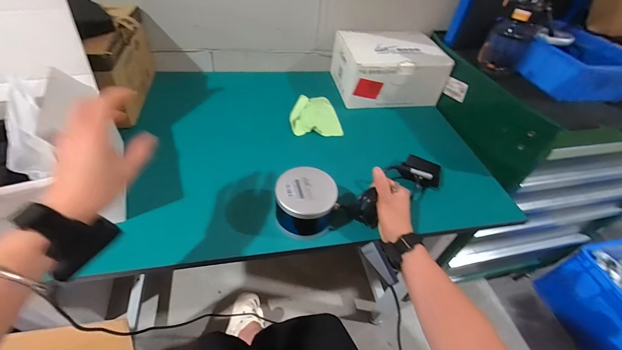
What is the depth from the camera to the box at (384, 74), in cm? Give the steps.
Edge pixels: (329, 69), (451, 71)
True size parallel to the image plane ≈ 34.5 cm
Size in the image = √((451 − 329)² + (71 − 69)²) = 122 px
Focal length ≈ 290 px
Distance = focal length × true size ÷ size in the image = 290 × 34.5 ÷ 122 = 82.0 cm
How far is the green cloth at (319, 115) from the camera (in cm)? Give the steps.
Edge pixels: (289, 120), (339, 120)
True size parallel to the image plane ≈ 12.9 cm
Size in the image = 339 − 289 = 50 px
Distance = focal length × true size ÷ size in the image = 290 × 12.9 ÷ 50 = 74.8 cm
